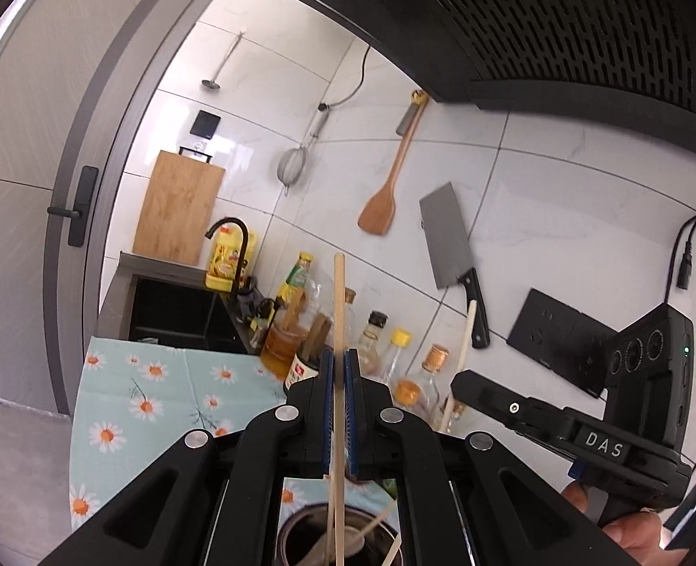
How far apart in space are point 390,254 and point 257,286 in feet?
2.03

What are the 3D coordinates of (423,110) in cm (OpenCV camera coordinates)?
(17.6, -39.8, 56.5)

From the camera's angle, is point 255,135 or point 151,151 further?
point 255,135

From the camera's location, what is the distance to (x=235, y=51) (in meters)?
0.71

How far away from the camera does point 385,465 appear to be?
64mm

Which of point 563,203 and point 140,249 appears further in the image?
point 140,249

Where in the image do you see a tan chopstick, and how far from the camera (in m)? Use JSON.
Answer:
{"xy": [339, 310], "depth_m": 0.134}

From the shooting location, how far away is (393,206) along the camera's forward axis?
58.8cm

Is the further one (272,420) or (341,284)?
(341,284)

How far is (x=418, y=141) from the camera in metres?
0.57

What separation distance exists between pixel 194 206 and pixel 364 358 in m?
0.76

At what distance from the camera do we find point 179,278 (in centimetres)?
88.7

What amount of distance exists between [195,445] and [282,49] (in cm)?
119.2

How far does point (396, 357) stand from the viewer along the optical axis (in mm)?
459

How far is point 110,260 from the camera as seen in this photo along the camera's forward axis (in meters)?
0.75

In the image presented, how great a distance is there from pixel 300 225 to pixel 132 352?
1.977 feet

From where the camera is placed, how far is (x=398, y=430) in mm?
71

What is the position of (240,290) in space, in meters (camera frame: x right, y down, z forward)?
(-0.368, 0.026, 0.938)

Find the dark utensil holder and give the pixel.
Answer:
(288, 540)

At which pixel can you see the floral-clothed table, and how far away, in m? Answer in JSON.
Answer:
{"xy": [152, 394], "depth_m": 0.382}
